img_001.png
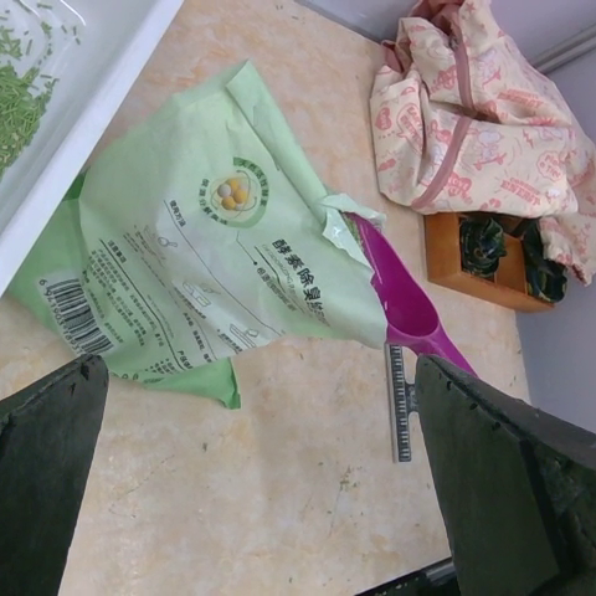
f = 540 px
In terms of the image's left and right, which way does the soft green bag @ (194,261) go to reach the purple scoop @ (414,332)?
Right.
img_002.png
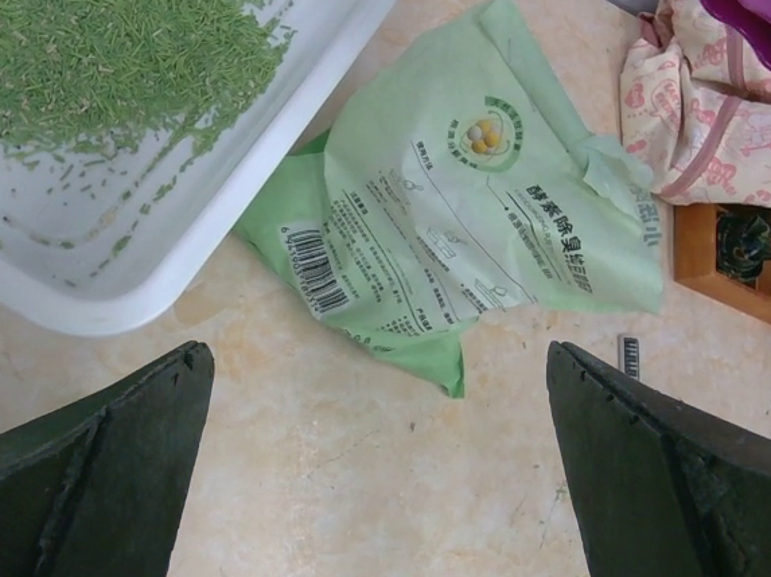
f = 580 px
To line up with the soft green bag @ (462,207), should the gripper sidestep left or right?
Right.
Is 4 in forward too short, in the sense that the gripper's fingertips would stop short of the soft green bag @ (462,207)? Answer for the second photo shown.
Yes.
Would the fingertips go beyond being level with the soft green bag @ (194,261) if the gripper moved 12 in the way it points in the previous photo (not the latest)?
Yes.
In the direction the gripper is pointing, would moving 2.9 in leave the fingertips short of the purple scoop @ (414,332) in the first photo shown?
Yes.
